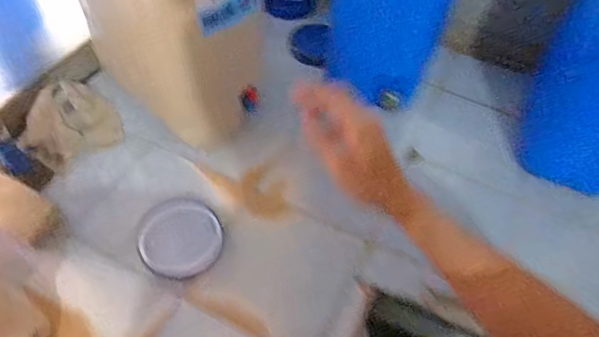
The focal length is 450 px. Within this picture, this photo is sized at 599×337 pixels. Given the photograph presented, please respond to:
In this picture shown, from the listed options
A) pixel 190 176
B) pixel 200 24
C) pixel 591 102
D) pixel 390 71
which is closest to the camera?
pixel 200 24

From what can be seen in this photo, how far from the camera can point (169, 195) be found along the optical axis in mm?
693

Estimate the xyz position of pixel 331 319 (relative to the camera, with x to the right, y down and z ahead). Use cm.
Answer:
(4.4, 21.1, 62.3)

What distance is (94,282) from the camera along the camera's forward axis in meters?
0.61

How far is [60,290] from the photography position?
1.943 feet

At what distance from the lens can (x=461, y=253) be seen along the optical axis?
0.43 metres

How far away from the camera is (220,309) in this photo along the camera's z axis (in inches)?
23.91

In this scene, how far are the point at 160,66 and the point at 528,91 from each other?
0.81 meters

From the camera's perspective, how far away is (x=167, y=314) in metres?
0.59

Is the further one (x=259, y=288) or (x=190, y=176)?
(x=190, y=176)

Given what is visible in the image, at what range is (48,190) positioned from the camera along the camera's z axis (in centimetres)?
68.3

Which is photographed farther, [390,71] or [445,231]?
[390,71]

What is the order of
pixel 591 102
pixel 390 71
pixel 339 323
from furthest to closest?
pixel 591 102
pixel 390 71
pixel 339 323

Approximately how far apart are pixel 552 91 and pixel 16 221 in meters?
1.04

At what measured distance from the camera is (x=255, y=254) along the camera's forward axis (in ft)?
2.12

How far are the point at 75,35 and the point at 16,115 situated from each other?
194 millimetres

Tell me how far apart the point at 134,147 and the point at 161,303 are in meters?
0.28

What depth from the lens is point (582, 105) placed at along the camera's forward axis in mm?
950

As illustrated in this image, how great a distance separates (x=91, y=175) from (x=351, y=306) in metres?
0.45

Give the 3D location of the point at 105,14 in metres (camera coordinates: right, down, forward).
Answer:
(-0.288, -0.228, 0.662)

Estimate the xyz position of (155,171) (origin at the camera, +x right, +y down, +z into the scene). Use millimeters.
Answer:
(-232, 5, 717)

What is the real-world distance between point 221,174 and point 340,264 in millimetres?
239

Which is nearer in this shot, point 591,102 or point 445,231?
point 445,231
